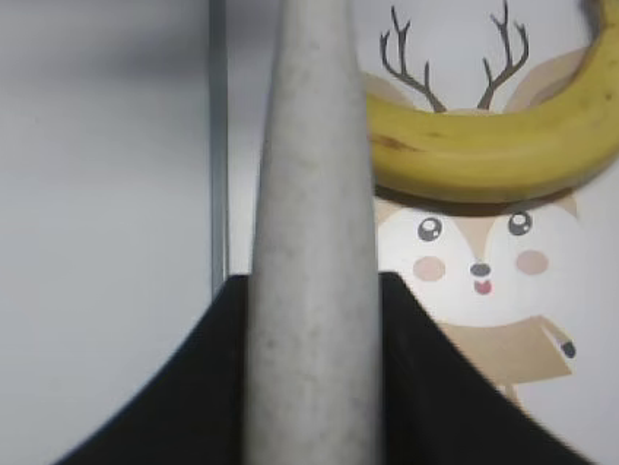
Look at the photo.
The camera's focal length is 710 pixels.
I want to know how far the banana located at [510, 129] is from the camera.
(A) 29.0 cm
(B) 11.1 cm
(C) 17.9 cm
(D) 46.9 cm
A
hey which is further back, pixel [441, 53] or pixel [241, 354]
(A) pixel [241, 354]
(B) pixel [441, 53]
B
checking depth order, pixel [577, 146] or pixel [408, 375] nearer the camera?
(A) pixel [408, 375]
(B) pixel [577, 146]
A
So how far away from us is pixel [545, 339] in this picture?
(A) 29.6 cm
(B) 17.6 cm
A
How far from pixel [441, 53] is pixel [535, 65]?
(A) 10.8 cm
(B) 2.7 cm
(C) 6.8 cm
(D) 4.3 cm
D
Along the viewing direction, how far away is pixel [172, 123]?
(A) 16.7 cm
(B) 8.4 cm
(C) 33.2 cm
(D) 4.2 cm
C
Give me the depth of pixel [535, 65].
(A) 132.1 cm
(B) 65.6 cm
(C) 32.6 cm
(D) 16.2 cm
C
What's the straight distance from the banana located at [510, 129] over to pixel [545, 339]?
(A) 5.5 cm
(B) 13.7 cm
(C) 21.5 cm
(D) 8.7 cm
D
